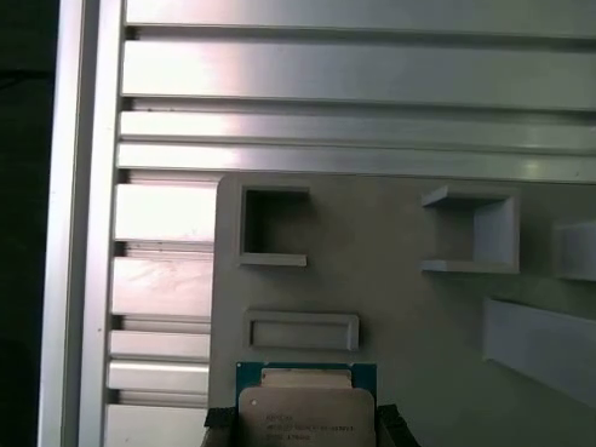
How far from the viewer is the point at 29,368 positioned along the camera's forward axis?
3.504 ft

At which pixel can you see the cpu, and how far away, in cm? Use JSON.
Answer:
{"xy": [307, 443], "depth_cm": 14.6}

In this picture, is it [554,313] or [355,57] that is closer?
[554,313]

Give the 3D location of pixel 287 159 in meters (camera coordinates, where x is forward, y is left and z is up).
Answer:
(0.262, 0.006, 0.035)

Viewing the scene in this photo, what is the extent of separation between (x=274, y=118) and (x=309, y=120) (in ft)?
0.063

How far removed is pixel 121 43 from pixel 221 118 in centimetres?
7.0

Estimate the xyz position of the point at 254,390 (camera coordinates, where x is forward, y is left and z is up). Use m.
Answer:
(0.147, 0.013, -0.052)

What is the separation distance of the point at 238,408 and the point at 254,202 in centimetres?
11.1

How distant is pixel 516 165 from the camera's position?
0.264 meters

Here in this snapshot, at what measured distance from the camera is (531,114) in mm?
267

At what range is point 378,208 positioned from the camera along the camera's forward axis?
0.254 metres

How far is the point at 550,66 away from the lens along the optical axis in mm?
268

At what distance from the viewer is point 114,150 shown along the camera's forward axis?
0.854ft

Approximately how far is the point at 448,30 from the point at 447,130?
0.180 feet

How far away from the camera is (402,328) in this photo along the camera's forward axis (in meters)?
0.250

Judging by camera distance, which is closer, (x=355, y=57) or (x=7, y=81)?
(x=355, y=57)

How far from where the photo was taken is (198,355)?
254 mm

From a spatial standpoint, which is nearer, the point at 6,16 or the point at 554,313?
the point at 554,313

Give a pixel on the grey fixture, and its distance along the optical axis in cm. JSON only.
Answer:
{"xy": [423, 343], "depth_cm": 25.0}
